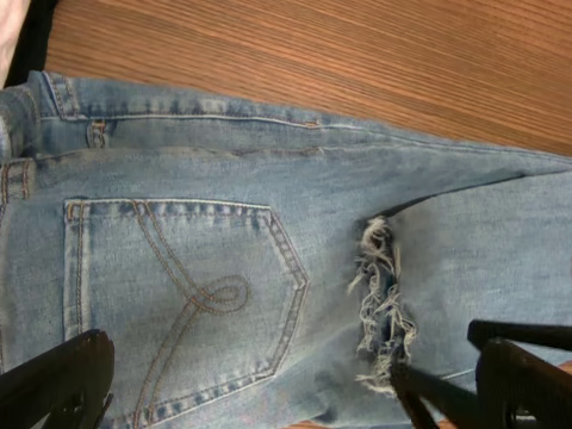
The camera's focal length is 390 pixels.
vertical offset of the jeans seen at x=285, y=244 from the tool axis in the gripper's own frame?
down by 5.9 cm

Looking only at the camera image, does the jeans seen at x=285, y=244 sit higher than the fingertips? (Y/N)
Y

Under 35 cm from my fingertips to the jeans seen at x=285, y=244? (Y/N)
Y

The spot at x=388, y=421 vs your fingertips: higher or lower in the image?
lower

